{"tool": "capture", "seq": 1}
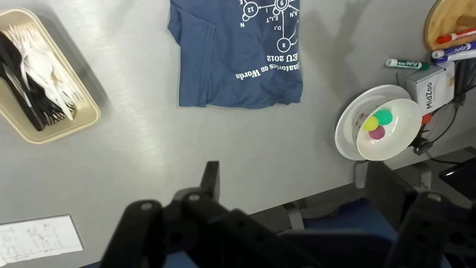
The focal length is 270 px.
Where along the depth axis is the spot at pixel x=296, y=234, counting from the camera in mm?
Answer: 96 mm
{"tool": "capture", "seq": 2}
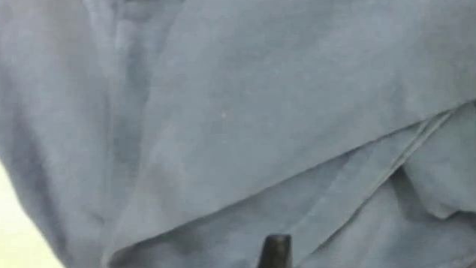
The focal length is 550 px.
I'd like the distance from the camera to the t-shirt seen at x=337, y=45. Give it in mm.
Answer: 207 mm
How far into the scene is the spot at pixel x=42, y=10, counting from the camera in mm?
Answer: 264 mm
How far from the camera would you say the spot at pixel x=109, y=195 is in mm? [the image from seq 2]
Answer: 265 mm
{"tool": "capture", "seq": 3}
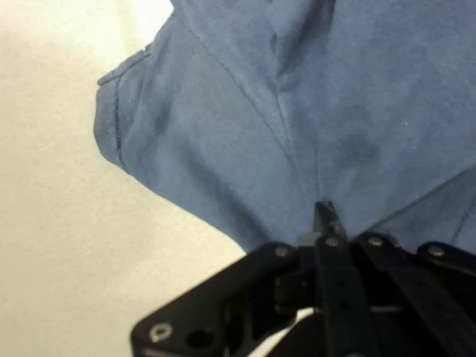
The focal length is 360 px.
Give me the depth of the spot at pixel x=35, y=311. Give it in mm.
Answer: 302 mm
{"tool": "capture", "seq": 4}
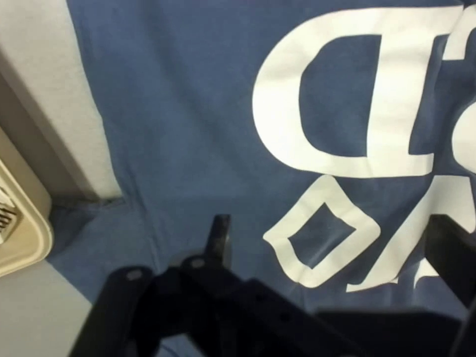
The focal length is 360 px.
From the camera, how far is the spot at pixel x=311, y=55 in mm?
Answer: 224 mm
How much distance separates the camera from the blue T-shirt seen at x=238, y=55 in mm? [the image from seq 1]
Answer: 549 mm
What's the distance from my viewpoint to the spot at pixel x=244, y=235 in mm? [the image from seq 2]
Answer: 234 mm
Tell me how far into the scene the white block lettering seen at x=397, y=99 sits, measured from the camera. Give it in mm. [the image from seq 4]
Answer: 226 mm
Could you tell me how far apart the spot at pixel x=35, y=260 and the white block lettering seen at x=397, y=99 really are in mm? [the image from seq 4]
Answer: 267 mm
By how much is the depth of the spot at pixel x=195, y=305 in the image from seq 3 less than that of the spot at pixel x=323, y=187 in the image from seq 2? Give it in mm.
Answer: 128 mm
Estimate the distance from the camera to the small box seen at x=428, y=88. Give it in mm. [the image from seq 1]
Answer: 671 mm
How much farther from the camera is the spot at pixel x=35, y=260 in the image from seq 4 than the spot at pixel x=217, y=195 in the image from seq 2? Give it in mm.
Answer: 41 mm
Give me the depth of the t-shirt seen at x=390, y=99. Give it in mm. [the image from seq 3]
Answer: 161 mm
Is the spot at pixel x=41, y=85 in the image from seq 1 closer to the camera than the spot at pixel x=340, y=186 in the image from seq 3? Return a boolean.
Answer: False
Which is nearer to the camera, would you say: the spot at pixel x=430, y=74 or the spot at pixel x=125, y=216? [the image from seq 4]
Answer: The spot at pixel x=430, y=74
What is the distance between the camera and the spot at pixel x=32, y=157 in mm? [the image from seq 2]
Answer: 273 mm
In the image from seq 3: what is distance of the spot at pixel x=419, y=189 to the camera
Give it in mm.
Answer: 157 mm
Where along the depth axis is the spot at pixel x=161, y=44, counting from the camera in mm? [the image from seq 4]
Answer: 241 mm
